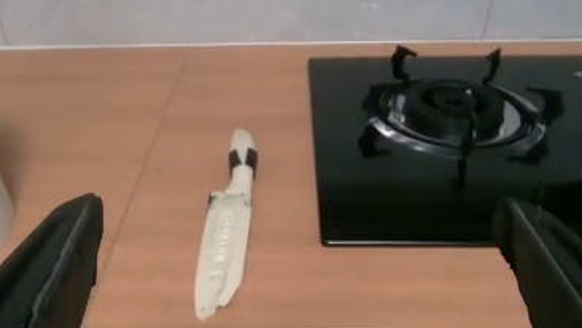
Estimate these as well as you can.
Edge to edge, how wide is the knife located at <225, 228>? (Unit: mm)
44 millimetres
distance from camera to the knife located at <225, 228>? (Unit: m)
0.486 metres
